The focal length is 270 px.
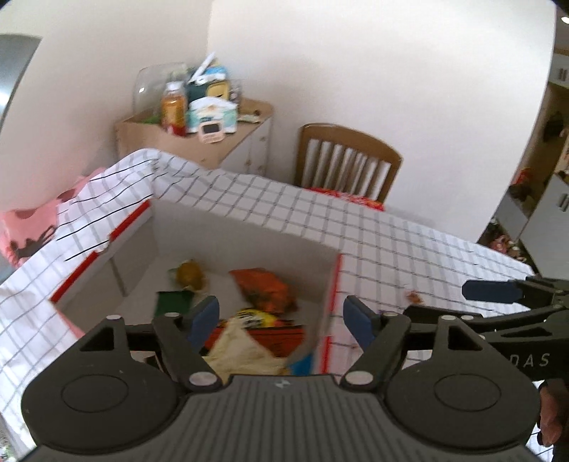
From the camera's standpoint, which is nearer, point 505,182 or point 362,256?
point 362,256

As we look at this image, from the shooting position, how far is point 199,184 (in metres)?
0.571

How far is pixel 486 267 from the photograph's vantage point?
1.704ft

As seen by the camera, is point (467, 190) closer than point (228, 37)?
No

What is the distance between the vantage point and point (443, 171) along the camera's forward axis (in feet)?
3.523

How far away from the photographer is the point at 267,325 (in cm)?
26.6

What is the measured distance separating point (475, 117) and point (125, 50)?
53.94 inches

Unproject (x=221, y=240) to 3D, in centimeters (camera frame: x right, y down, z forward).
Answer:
(-8.1, 0.6, 36.1)

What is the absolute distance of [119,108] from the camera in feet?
1.986

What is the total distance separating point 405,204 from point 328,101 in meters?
0.621

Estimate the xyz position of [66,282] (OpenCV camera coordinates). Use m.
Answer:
(-0.226, 0.049, 0.211)

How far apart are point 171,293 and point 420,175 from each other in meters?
1.183

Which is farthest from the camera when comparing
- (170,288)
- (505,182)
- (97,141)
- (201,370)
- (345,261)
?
(505,182)

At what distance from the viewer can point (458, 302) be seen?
420 mm

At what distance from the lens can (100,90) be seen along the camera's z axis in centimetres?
50.5

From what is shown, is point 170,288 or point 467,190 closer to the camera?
point 170,288

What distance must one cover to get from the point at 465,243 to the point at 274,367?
1.995ft

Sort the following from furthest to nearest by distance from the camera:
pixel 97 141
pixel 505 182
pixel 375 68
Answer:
pixel 505 182 > pixel 375 68 > pixel 97 141

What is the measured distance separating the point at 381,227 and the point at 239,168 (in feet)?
1.628

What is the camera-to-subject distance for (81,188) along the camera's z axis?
502 millimetres

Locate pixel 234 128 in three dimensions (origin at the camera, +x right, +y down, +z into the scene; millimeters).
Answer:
(-147, -341, 781)

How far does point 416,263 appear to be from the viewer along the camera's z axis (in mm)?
490

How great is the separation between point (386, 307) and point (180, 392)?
15.78 inches
